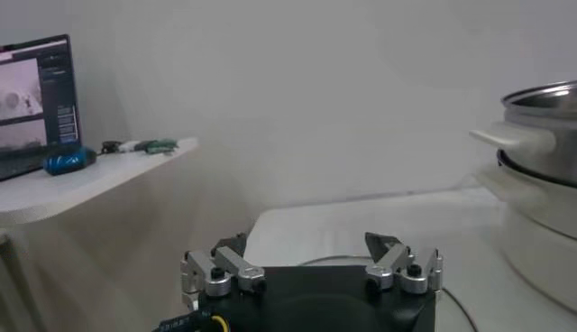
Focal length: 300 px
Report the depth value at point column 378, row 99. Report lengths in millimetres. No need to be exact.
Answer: 631 millimetres
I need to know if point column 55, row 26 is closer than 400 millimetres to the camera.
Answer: no
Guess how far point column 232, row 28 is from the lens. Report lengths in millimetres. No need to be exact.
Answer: 633 millimetres
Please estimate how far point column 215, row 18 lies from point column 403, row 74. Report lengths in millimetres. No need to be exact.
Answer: 416 millimetres
